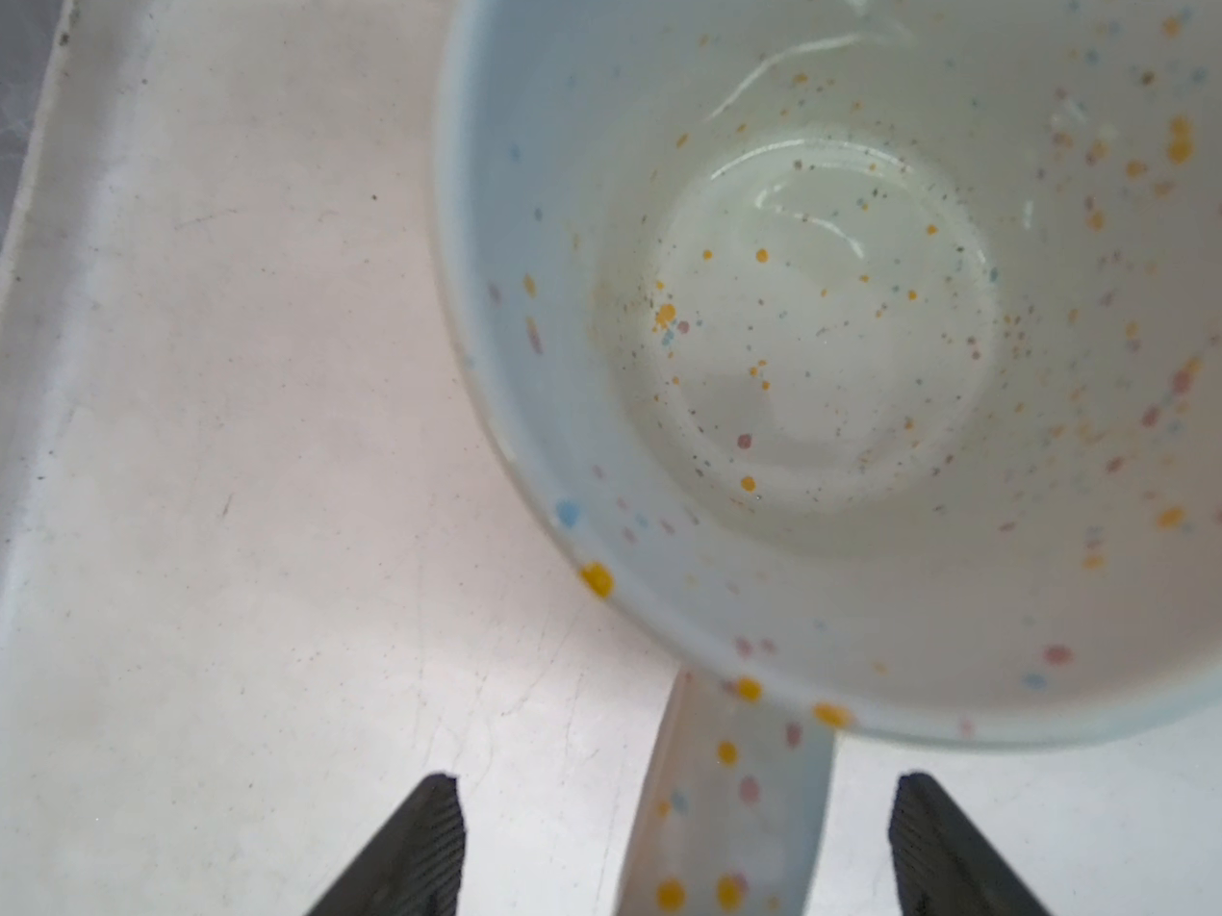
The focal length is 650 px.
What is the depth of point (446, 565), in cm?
15.1
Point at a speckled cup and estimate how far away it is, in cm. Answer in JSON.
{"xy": [986, 280], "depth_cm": 13.9}
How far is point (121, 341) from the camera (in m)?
0.15
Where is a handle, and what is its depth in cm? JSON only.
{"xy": [717, 857], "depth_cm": 6.2}
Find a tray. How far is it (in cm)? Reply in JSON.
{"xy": [188, 477], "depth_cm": 15.3}
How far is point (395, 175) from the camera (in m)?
0.15
